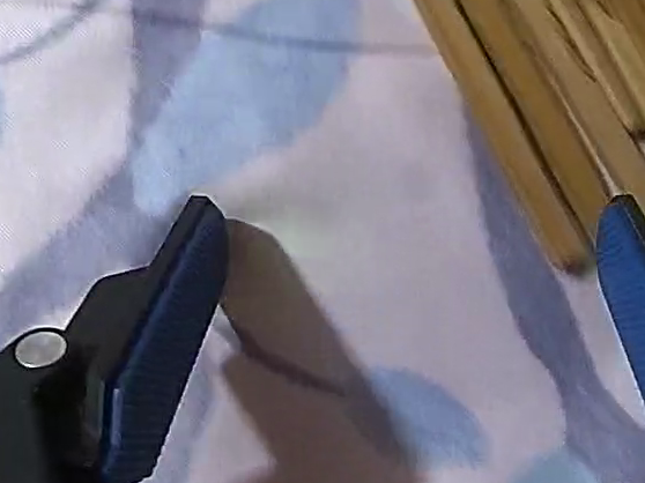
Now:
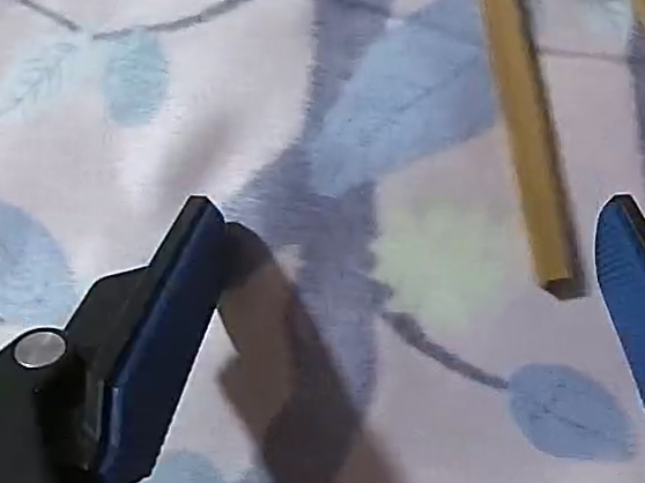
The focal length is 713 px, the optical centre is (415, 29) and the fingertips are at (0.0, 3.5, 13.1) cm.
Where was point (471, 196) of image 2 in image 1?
[291, 202]
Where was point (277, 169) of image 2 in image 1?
[105, 189]
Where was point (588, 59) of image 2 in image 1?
[409, 53]
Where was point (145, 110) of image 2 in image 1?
out of view
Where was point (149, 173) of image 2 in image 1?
out of view
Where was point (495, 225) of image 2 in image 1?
[320, 230]
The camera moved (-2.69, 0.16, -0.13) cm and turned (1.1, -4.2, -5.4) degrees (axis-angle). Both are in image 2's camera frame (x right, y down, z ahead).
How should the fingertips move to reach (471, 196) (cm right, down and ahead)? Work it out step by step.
Match in image 1: (291, 202)
Lens distortion: small
With the camera's turn undone = (291, 202) rotated by (-1.1, 4.2, 5.4) degrees = (328, 205)
Parallax in x = 328 - 471 = -143 px
Pixels from centre = 328 - 415 = -87 px
Depth = (focal length × move right - pixels from centre × move ahead) / parallax = (713 × (-2.69) - (-87) × (-0.13)) / (-143) = (-1917.97 - 11.31) / (-143) = -1929.28 / (-143) = 13.5 cm
Right of the camera = (x - centre x) × depth / focal length = (471 - 415) × 13.5 / 713 = 1.1 cm
Down from the camera = (y - centre y) × depth / focal length = (196 - 29) × 13.5 / 713 = 3.2 cm
Offset = (right, down, depth) - fingertips = (1.1, 3.2, 13.5) - (0.0, 3.5, 13.1) = (1.1, -0.3, 0.4) cm
Between the fingers? yes
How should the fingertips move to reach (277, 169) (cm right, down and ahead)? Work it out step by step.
Match in image 1: (105, 189)
Lens distortion: too large to triangulate
Estimated depth ≈ 12.8 cm
Right of the camera = (x - centre x) × depth / focal length = (277 - 415) × 12.8 / 713 = -2.5 cm
Down from the camera = (y - centre y) × depth / focal length = (169 - 29) × 12.8 / 713 = 2.5 cm
Offset = (right, down, depth) - fingertips = (-2.5, 2.5, 12.8) - (0.0, 3.5, 13.1) = (-2.5, -1.0, -0.3) cm
Between the fingers? maybe
